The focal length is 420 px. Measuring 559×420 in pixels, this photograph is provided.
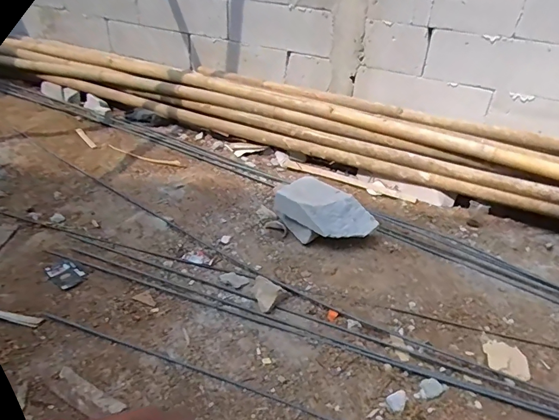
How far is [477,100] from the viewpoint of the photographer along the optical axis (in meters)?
1.828

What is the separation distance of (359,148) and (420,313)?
33.91 inches

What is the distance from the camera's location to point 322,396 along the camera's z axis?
990mm

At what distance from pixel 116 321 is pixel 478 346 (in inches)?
39.51

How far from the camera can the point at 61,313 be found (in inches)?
47.13

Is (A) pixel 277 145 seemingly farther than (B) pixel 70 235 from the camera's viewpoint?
Yes

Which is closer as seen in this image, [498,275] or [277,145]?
[498,275]

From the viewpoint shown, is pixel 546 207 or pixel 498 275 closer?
pixel 498 275

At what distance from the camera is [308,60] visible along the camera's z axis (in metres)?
2.203

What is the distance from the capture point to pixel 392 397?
39.16 inches

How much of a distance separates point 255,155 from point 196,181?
1.147 feet

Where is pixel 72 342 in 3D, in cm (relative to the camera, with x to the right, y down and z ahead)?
(-55.0, 35.1, 110.9)

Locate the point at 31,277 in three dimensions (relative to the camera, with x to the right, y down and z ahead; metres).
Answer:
(-0.778, 0.213, 1.315)

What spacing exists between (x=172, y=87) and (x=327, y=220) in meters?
1.247

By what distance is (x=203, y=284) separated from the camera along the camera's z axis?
131.6 centimetres

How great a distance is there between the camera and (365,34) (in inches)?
78.45

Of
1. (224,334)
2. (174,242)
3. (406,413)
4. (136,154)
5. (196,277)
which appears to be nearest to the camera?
(406,413)

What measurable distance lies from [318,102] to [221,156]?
0.524 meters

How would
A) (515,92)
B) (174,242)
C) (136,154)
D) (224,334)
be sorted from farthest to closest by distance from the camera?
(136,154), (515,92), (174,242), (224,334)

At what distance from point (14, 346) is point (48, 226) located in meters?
0.575

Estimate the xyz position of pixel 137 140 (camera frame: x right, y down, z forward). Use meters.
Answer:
(-0.746, -0.364, 2.196)

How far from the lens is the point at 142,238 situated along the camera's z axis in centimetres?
150.5

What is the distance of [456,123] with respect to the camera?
187.1 cm
